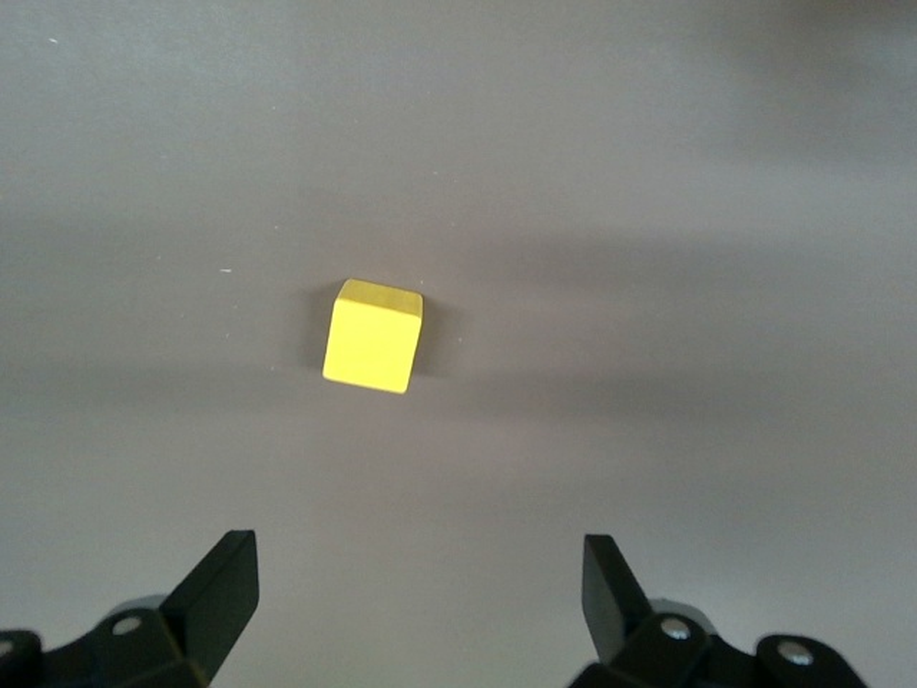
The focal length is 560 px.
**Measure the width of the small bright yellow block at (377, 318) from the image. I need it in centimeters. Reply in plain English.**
The small bright yellow block at (377, 318) is approximately 4.8 centimetres in width.

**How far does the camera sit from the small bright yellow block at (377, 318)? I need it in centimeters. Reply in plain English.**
From where the picture was taken, the small bright yellow block at (377, 318) is about 30.8 centimetres away.

